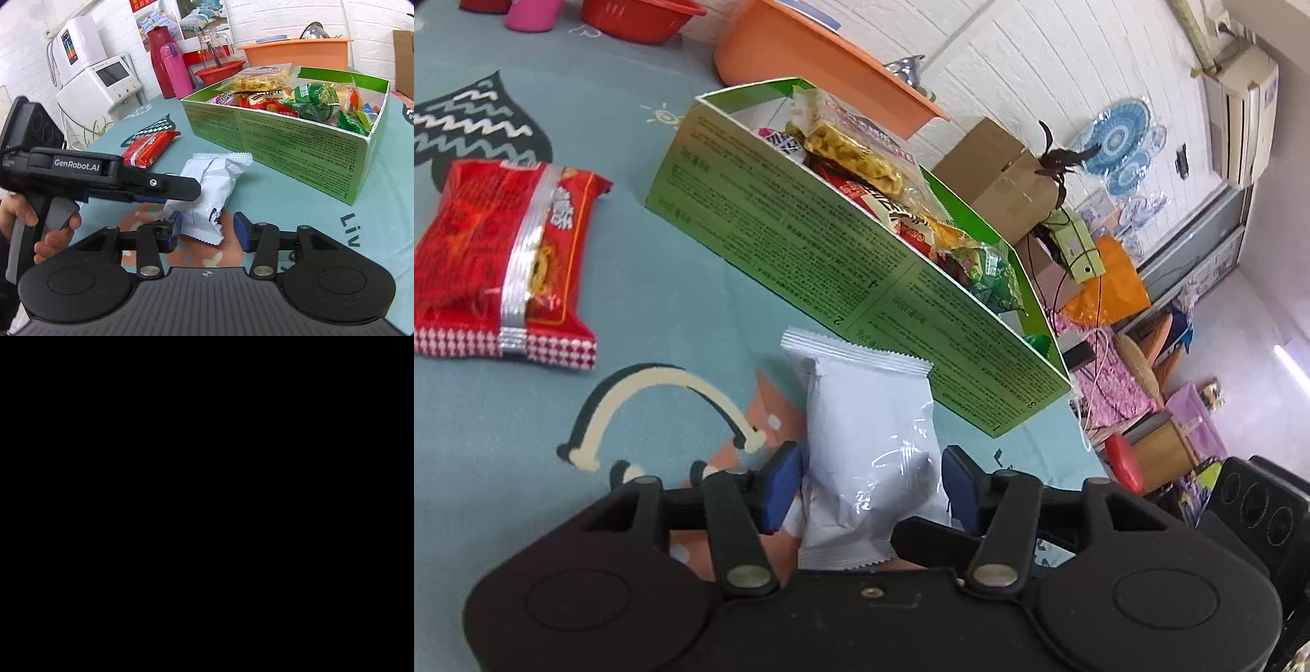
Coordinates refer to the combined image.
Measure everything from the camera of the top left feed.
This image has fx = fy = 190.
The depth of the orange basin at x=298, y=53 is 0.370 metres.
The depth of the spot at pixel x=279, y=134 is 0.170 metres.
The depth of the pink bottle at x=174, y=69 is 0.559 metres.
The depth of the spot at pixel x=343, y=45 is 0.310 metres.
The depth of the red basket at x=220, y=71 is 0.558 metres.
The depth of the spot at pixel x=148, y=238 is 0.076 metres.
